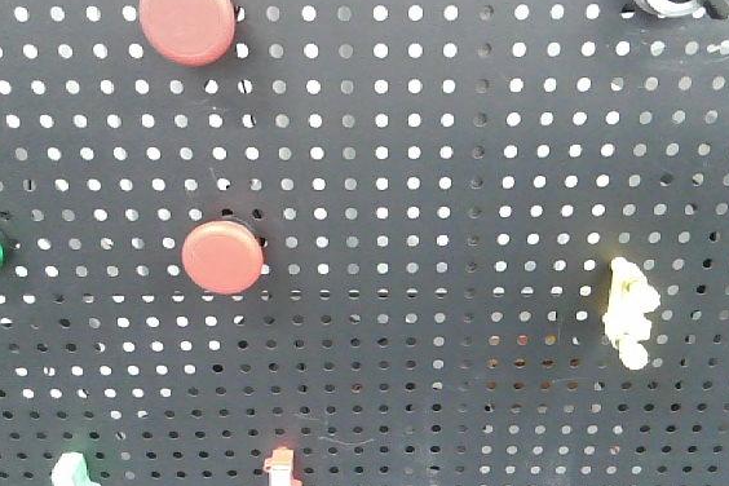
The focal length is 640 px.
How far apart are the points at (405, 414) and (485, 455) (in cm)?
6.0
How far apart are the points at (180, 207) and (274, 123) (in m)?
0.066
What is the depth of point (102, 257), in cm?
33.5
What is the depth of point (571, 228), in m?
0.330
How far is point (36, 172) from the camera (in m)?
0.313
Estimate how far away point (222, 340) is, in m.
0.356
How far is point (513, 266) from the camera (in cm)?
33.9
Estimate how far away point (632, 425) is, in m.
0.390
